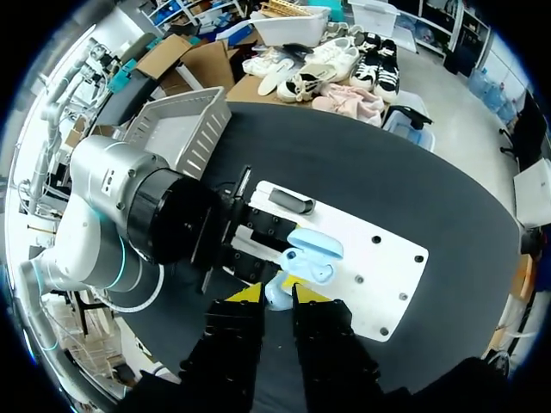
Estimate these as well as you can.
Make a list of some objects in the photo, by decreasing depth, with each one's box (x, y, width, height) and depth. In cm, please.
1. white sneaker: [242, 49, 42, 29]; 63.5 cm
2. white sneaker: [276, 64, 60, 39]; 53.8 cm
3. gray plastic basket: [122, 87, 109, 92]; 38.5 cm
4. white mounting plate: [232, 182, 197, 160]; 22.2 cm

